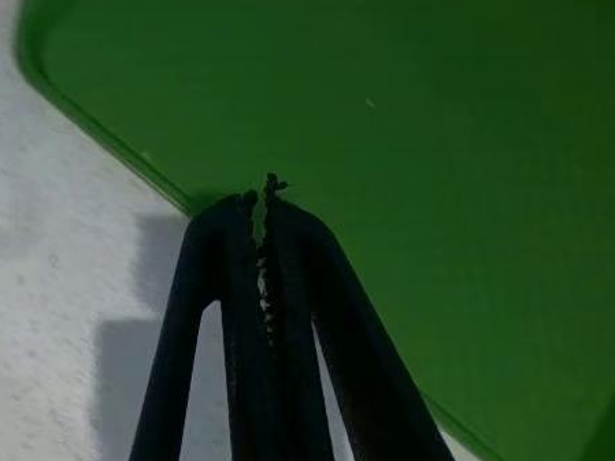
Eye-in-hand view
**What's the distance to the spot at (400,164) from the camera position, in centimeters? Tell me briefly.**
The estimated depth of the spot at (400,164) from the camera is 47.2 centimeters.

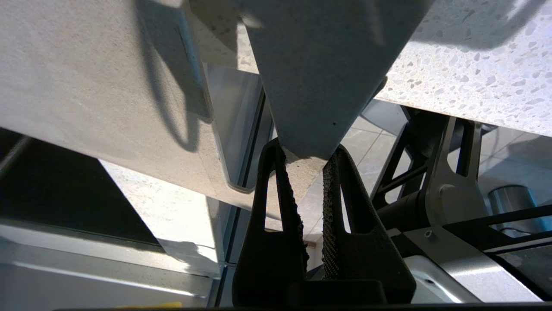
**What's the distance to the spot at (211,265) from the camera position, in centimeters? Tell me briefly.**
The estimated depth of the spot at (211,265) from the camera is 56.6 centimeters.

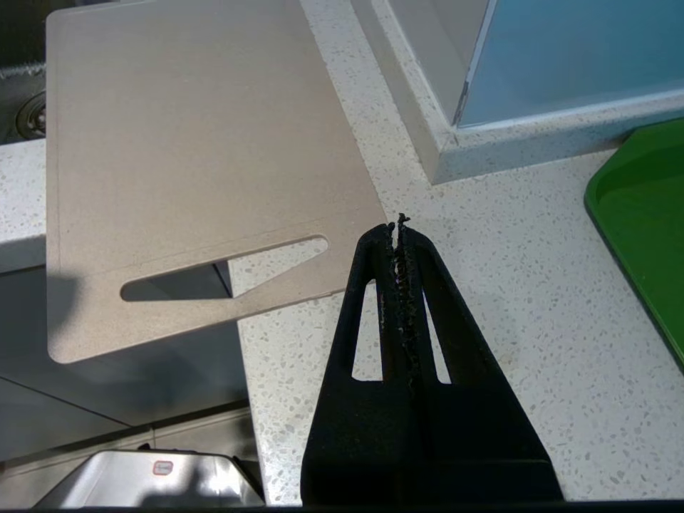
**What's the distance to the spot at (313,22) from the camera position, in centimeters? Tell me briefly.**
The estimated depth of the spot at (313,22) from the camera is 46.5 centimeters.

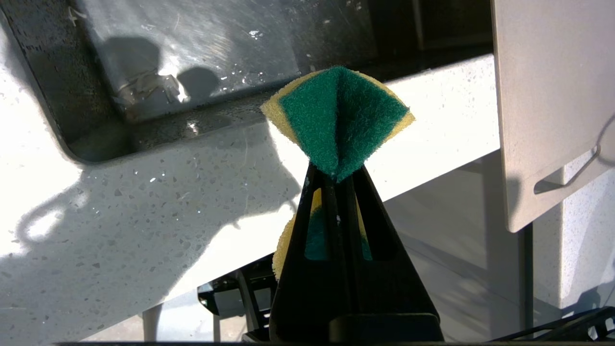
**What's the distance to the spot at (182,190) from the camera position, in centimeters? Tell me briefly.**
The estimated depth of the spot at (182,190) from the camera is 20.0 centimeters.

